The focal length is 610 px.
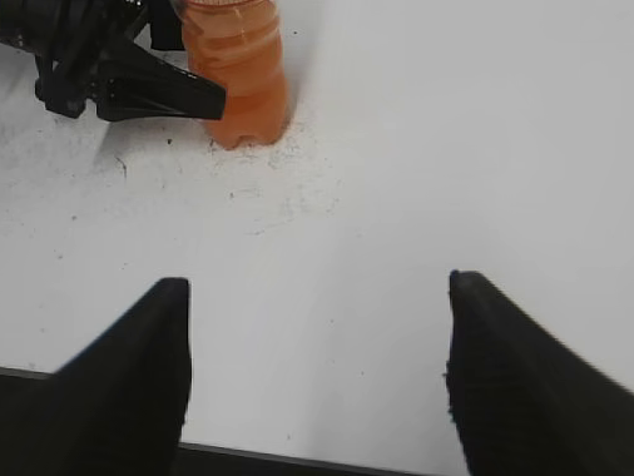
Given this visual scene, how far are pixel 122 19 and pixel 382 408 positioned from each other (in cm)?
25.1

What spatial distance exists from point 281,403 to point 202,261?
0.308ft

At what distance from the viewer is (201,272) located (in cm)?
35.2

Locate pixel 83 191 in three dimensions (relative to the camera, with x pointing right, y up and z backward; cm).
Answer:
(-14.4, 2.9, -38.3)

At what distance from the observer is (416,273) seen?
34.7 cm

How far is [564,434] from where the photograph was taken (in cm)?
7.1

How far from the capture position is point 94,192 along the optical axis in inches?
15.06

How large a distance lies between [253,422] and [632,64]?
346 millimetres

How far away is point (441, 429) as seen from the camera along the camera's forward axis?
305mm

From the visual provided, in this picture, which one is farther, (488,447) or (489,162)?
(489,162)

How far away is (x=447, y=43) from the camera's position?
44.0 centimetres

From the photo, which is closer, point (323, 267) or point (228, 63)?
point (228, 63)

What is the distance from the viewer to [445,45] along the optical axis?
1.439 ft

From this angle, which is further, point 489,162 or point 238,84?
point 489,162

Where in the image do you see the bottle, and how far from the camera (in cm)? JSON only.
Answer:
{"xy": [237, 54], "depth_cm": 31.5}

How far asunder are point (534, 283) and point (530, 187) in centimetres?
6.6

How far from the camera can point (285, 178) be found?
15.09 inches

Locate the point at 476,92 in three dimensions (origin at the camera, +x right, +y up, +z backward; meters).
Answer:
(0.110, 0.100, -0.415)
